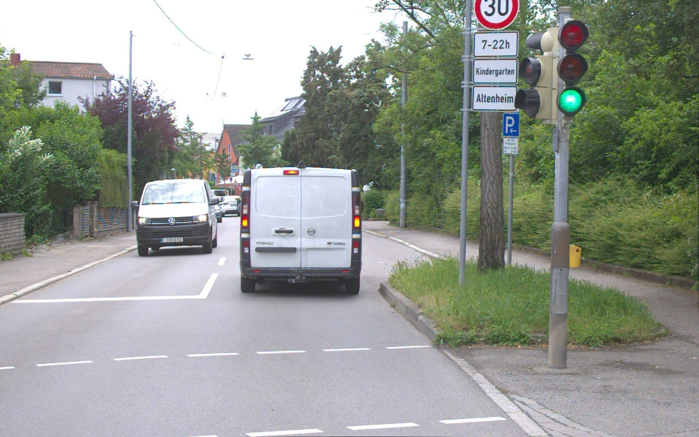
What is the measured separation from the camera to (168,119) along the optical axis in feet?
185

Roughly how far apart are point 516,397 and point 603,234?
14.2m

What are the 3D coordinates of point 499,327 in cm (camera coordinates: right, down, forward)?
(160, 118, 1311)

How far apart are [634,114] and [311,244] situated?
11746 mm

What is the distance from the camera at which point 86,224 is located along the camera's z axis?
127 feet

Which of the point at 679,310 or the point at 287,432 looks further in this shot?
the point at 679,310

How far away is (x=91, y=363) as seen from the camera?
1160 cm

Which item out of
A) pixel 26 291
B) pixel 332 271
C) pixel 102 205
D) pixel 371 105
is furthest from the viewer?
pixel 371 105

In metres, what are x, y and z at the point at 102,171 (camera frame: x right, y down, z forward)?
(-7.62, -1.31, 38.85)

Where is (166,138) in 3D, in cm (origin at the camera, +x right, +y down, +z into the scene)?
(-814, -336, 5621)

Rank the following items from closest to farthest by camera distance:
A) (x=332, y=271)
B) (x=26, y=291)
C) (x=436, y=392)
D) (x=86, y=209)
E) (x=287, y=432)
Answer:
1. (x=287, y=432)
2. (x=436, y=392)
3. (x=332, y=271)
4. (x=26, y=291)
5. (x=86, y=209)

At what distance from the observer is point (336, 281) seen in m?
18.3

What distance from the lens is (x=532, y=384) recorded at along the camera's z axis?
10524mm

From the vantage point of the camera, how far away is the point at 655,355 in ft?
40.9

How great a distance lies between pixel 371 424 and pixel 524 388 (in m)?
2.18

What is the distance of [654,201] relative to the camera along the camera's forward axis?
24.0 metres

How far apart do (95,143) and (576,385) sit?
30.8 metres

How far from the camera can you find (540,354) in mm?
12623

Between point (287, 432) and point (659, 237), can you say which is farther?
point (659, 237)

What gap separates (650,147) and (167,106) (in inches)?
1339

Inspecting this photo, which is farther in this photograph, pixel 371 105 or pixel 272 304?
pixel 371 105

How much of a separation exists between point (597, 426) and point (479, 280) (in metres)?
8.31

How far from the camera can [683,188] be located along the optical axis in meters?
24.3
